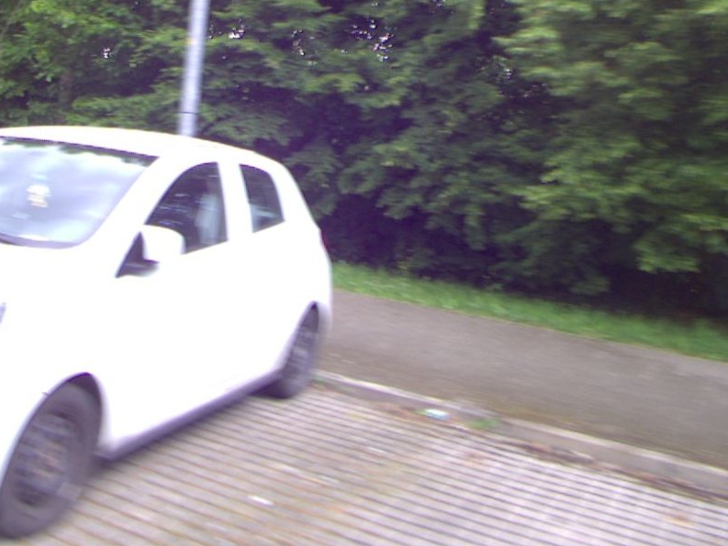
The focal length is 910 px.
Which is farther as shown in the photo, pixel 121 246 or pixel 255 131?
pixel 255 131

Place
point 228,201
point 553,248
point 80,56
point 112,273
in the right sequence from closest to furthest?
point 112,273 → point 228,201 → point 553,248 → point 80,56

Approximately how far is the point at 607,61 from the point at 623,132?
2.28ft

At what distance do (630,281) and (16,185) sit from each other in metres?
11.7

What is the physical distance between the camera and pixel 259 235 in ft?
15.9

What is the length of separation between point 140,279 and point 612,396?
386 centimetres

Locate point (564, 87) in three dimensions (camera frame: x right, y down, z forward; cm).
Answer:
(186, -171, 888)

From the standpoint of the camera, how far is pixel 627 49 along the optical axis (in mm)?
8699

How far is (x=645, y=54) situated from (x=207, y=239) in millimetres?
5255

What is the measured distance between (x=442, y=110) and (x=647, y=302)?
430cm

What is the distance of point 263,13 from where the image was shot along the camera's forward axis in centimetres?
1192

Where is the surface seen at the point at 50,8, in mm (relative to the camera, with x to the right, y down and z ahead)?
(-5084, -4120, 13893)

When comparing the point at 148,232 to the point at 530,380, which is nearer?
the point at 148,232

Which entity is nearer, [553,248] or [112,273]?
[112,273]

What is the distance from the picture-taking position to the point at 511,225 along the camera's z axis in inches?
468

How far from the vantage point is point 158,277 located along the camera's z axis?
12.4ft

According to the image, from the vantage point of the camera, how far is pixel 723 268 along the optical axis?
1433cm

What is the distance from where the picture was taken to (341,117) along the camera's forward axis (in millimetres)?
12797

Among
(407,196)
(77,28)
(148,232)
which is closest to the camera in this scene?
(148,232)

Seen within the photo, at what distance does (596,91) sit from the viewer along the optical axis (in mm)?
10028

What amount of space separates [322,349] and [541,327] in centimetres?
370

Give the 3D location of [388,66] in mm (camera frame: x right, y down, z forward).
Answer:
(307, -2655, 12119)

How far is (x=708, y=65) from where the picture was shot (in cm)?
861
